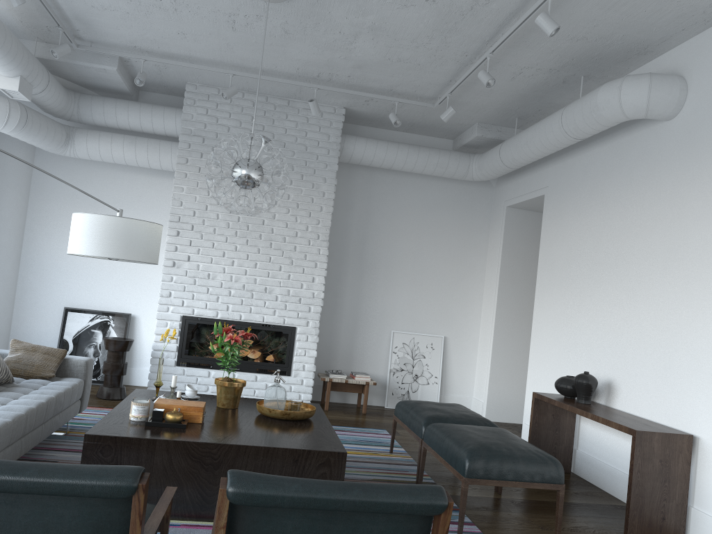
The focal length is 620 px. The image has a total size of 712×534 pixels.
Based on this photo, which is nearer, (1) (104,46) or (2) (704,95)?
(2) (704,95)

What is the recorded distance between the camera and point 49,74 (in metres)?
5.57

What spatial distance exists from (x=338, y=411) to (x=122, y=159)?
3.45m

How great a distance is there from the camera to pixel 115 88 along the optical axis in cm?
638

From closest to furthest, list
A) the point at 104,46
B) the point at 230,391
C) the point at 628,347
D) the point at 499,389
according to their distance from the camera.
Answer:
the point at 230,391 < the point at 628,347 < the point at 104,46 < the point at 499,389

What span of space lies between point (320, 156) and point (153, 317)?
99.9 inches

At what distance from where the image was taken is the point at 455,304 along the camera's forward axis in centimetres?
734

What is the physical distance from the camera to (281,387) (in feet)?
13.1

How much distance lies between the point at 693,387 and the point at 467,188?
160 inches

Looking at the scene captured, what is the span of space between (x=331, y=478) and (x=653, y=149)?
326cm

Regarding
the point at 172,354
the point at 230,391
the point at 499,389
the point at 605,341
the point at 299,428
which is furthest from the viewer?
the point at 499,389

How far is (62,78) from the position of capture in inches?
245

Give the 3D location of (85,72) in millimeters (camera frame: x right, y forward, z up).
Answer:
(-2611, 5960, 1879)

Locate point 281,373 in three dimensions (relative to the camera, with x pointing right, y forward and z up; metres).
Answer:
(-0.77, 6.42, -1.11)

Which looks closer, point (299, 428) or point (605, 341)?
point (299, 428)

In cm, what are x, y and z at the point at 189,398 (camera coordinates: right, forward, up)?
(-109, 403, -86)

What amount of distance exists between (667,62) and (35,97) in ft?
17.4

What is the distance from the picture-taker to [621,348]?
457cm

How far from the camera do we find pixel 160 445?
3.06 m

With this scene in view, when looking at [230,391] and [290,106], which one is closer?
[230,391]

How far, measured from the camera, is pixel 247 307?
635 cm

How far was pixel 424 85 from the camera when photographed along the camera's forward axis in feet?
18.6

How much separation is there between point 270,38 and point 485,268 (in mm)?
3797
